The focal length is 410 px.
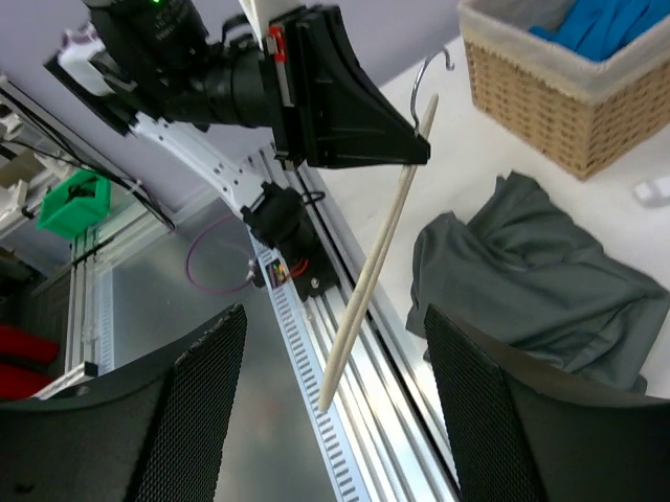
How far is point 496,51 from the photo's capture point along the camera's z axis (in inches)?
21.40

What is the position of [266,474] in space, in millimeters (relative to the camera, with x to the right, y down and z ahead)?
(-96, 289, 537)

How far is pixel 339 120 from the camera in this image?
28.5 centimetres

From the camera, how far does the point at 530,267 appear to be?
0.508 metres

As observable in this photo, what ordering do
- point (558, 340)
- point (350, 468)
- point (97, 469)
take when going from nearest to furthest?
1. point (97, 469)
2. point (558, 340)
3. point (350, 468)

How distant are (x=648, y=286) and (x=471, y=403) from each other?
0.403 meters

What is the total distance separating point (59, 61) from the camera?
473 mm

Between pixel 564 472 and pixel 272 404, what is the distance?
0.569m

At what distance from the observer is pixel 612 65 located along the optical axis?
41.7cm

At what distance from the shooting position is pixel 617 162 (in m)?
0.551

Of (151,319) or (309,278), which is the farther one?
(151,319)

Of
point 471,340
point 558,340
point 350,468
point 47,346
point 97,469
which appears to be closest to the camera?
point 97,469

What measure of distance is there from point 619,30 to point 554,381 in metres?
0.639

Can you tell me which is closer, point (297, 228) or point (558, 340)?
point (558, 340)

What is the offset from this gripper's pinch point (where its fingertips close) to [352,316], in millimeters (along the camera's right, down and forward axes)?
(9, 13, 71)

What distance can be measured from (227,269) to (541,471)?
0.731m

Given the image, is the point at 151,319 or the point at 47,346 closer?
the point at 151,319

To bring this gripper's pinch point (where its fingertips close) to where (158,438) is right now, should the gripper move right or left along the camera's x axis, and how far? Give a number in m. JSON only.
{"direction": "left", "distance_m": 0.033}

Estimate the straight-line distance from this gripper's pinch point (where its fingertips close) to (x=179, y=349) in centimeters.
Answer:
6.3

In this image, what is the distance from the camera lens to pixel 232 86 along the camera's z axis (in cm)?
28.4

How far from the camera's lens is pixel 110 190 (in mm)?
1030

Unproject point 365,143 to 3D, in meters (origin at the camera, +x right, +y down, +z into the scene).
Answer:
(0.019, -0.080, 0.293)

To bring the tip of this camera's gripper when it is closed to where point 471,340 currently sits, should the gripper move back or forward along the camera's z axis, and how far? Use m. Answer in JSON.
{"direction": "back", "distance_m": 0.047}

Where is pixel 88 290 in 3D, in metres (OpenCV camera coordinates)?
(-0.558, 0.077, 0.904)

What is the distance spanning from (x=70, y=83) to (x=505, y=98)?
585mm

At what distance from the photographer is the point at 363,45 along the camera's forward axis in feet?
2.622

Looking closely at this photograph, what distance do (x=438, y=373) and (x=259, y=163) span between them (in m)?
0.800
